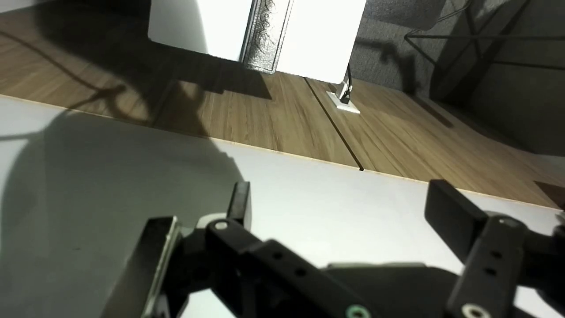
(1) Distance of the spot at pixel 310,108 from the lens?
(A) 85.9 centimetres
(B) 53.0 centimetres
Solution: (A)
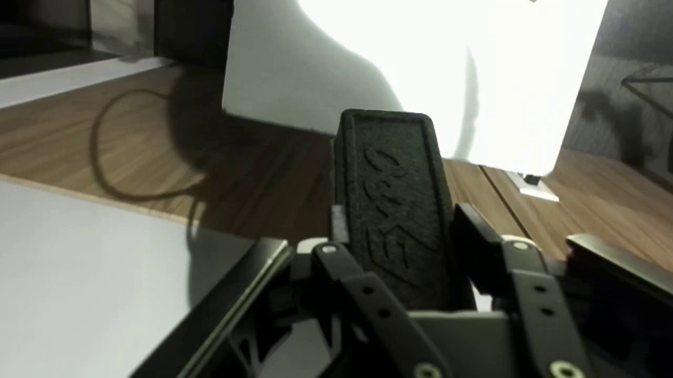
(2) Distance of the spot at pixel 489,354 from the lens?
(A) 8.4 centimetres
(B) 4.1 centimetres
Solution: (A)
